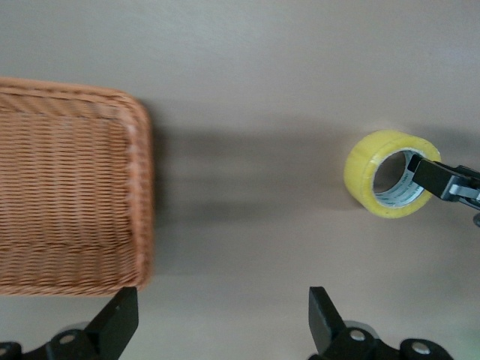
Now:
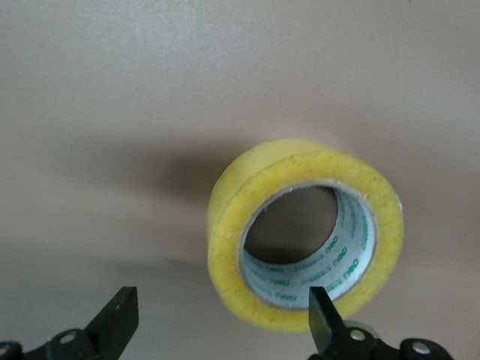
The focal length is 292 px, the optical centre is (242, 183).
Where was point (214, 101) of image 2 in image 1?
[350, 119]
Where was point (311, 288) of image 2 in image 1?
on the gripper
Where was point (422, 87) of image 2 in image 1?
[446, 89]
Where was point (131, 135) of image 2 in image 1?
[316, 141]
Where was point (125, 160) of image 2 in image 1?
[314, 153]
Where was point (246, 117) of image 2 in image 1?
[364, 123]
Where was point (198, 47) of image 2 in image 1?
[341, 98]
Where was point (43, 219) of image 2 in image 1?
[281, 186]
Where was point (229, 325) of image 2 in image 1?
[363, 224]
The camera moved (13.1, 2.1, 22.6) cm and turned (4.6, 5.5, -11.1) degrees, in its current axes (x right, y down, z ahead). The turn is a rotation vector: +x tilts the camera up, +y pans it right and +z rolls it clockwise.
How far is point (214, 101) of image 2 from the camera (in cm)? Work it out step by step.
Match in image 1: (350, 119)
Lens distortion: small
Corrected for the turn = (350, 119) rotated by (-4.6, -5.5, 11.1) degrees = (326, 163)
Disparity in x = 326 - 214 = 112 px
Pixels from centre = 326 - 242 = 84 px
Depth = (focal length · move right - pixels from centre · move ahead) / disparity = (292 · 13.1 - 84 · 22.6) / 112 = (3825.2 - 1898.4) / 112 = 1926.8 / 112 = 17.2 cm
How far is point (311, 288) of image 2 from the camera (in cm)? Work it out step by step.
Match in image 1: it moves with the camera, so can't triangulate
Depth by eye ≈ 14.6 cm
